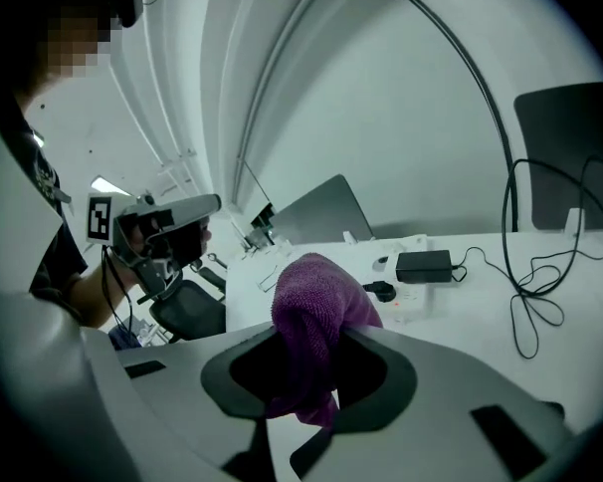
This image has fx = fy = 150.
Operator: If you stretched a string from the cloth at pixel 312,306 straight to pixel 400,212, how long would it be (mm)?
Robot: Approx. 711 millimetres.
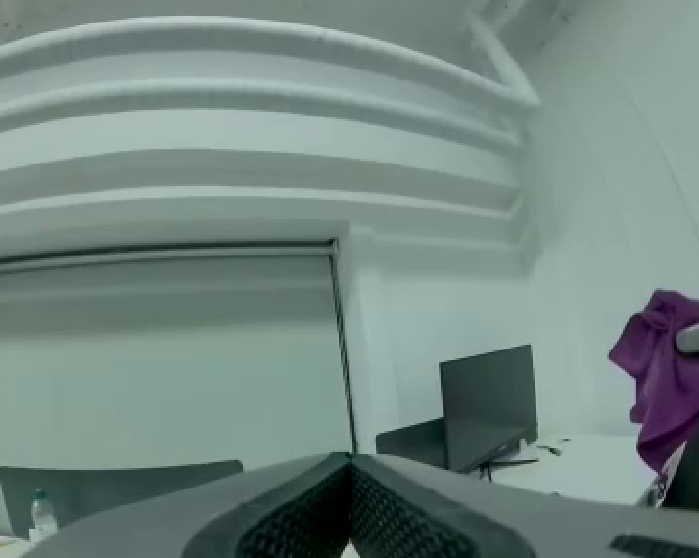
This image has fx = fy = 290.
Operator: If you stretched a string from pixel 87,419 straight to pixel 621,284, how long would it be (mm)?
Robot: Approx. 2231 millimetres.
